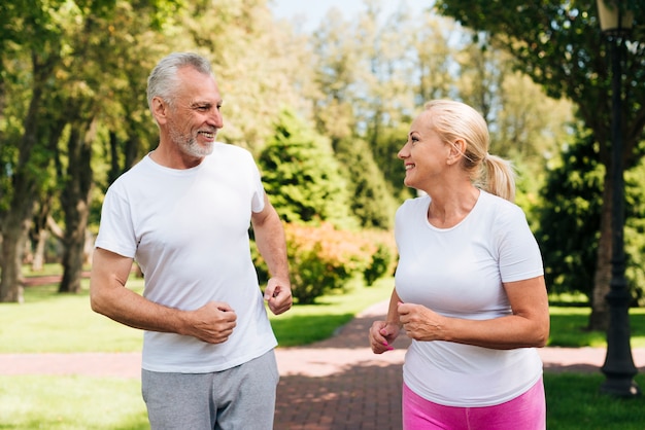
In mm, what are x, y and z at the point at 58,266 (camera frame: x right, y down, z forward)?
(-23272, 4582, 67062)

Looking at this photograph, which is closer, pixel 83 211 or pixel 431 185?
pixel 431 185

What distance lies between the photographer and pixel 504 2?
11945mm

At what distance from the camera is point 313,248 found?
65.6ft

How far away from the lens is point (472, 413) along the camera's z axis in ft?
9.09

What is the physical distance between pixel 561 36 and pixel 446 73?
3575cm

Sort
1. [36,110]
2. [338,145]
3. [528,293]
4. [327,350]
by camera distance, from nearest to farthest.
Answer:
1. [528,293]
2. [327,350]
3. [36,110]
4. [338,145]

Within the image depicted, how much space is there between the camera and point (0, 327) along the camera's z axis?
15.6m

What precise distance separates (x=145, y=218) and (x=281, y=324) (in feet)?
41.3

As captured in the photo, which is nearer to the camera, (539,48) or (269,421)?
(269,421)

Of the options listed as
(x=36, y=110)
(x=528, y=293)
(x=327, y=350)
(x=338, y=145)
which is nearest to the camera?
(x=528, y=293)

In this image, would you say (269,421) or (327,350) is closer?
(269,421)

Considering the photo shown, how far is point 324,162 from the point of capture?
25.4 meters

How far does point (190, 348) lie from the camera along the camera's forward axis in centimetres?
294

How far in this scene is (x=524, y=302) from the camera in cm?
268

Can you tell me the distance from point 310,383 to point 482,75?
37.3m

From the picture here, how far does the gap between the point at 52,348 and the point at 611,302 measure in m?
8.80

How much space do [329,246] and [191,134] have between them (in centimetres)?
1692

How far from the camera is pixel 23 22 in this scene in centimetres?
1497

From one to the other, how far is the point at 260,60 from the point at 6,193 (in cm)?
1000

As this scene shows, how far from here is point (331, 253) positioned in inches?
778

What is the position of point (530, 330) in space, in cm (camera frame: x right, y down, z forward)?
(73, 40, 266)

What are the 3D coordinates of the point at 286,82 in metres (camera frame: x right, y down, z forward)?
(-1.30, -4.82, 27.75)
